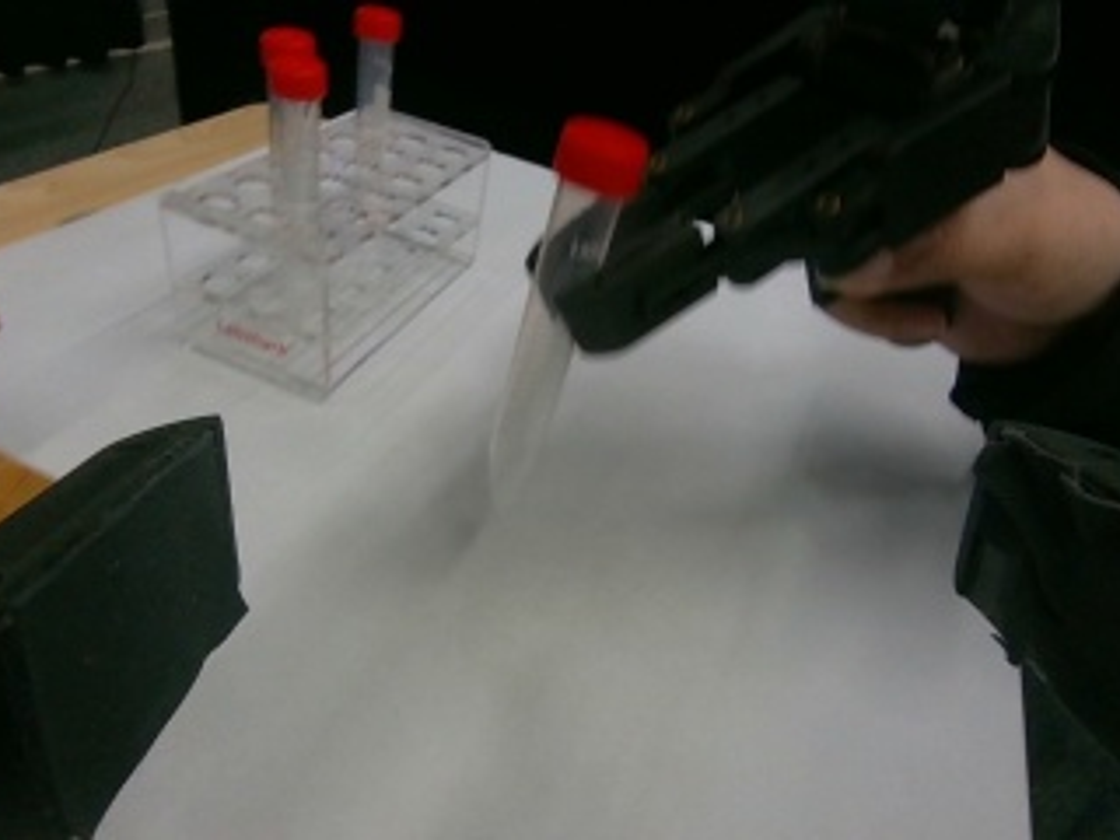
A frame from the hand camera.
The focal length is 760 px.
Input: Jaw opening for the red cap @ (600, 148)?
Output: 2.0 cm
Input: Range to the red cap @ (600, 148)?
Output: 17.2 cm
